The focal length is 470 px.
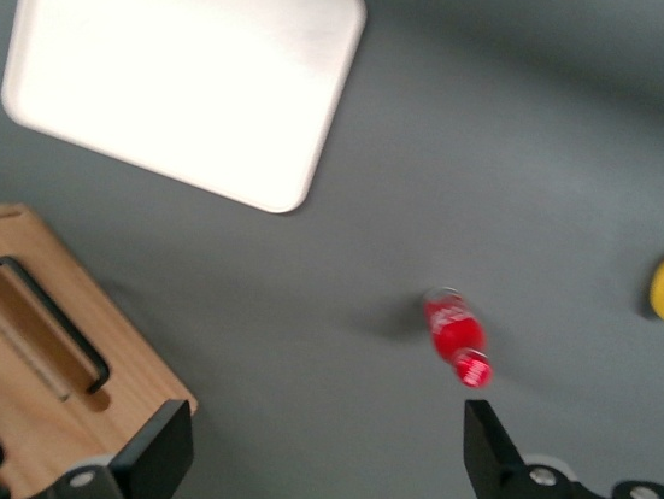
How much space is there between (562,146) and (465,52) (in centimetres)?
15.6

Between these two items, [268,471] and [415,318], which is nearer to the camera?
[415,318]

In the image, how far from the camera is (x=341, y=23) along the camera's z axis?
0.526 m

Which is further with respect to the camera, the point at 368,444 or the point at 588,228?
the point at 368,444

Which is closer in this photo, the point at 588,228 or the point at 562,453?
the point at 588,228

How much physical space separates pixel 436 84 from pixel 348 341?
0.330 m

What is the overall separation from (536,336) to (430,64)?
1.165 feet

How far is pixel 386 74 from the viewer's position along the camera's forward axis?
0.532 m

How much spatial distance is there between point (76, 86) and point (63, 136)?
0.209 feet

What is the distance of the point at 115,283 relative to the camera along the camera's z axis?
24.06 inches

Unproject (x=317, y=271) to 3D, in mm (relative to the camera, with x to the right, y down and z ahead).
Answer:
(-18, 28, 582)

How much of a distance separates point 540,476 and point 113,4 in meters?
0.637

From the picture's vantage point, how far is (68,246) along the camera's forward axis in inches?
23.93

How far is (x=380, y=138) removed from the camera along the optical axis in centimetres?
54.6

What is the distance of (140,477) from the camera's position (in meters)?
0.110

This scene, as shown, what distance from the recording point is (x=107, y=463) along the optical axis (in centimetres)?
11.0

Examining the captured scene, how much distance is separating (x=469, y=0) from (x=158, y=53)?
363mm

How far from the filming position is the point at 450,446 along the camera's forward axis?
0.608 metres

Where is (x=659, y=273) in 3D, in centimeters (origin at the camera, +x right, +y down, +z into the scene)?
(39.4, 2.8, 53.7)

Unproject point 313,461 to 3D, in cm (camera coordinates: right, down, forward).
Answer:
(-2.4, 28.8, 63.0)

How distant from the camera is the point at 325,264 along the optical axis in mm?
580
